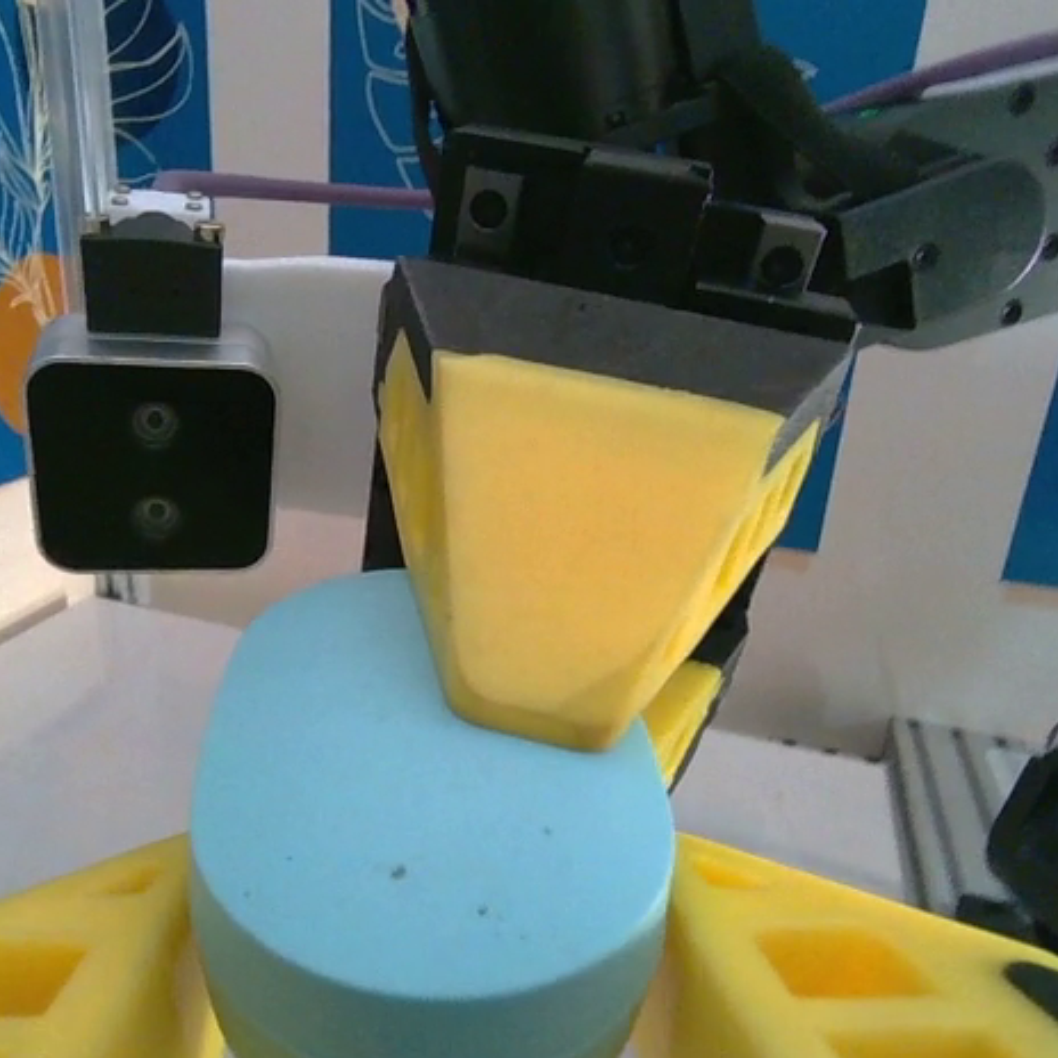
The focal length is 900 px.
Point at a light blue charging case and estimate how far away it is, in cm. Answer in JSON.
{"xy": [434, 894], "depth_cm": 6.8}
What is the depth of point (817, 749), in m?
0.735
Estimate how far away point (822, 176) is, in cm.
20.2
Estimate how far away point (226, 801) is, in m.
0.074
